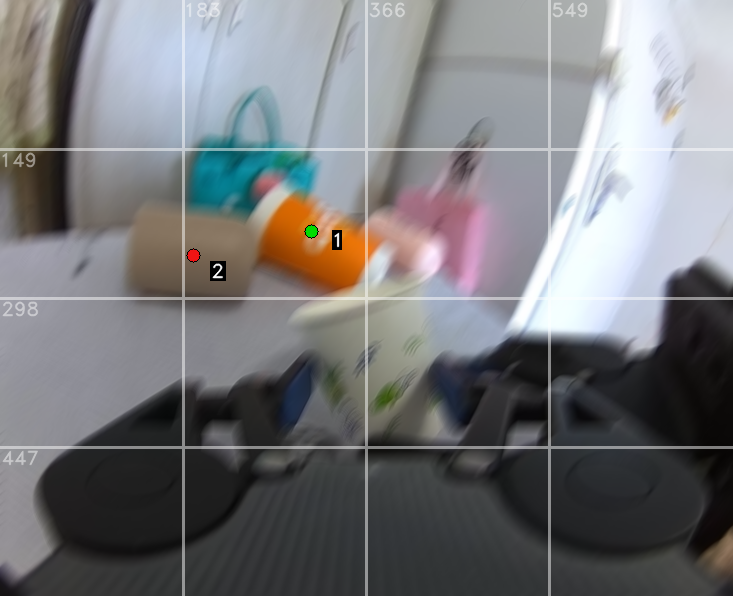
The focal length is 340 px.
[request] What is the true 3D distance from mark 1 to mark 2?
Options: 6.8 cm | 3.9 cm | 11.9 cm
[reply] 11.9 cm
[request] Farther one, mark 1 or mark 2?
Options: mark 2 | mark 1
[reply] mark 1
